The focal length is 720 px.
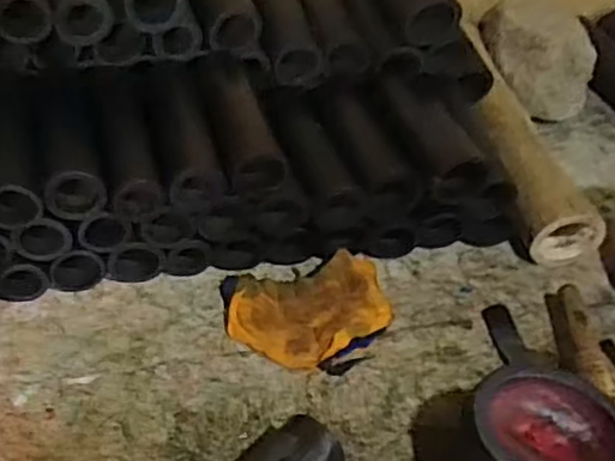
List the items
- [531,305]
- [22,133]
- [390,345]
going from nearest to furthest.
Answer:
[22,133]
[390,345]
[531,305]

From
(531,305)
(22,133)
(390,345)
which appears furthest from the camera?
(531,305)

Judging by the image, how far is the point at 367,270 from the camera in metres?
0.75

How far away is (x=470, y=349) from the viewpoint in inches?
27.96

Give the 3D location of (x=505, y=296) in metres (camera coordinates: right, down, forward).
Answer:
(0.189, 0.068, 0.774)

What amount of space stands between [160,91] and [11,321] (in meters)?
0.27

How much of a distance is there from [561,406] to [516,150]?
351 mm

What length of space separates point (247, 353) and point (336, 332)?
84mm

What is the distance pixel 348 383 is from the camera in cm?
65.5

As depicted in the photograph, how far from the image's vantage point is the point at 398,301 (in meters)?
0.74

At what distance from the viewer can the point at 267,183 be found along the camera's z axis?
66.7 cm

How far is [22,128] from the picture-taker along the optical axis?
633 mm

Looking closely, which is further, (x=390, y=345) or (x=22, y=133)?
(x=390, y=345)

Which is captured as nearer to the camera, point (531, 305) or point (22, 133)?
point (22, 133)

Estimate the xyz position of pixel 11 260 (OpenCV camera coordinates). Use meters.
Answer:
(-0.278, 0.028, 0.639)

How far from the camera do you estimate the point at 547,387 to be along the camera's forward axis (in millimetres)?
578

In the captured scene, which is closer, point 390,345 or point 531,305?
point 390,345

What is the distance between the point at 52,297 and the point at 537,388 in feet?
1.42

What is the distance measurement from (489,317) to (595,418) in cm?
19.2

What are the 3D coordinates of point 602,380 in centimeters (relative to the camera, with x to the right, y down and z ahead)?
(23.6, 12.7, 65.6)

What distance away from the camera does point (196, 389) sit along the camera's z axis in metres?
0.62

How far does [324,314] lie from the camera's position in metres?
0.70

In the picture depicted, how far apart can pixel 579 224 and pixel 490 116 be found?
183 mm
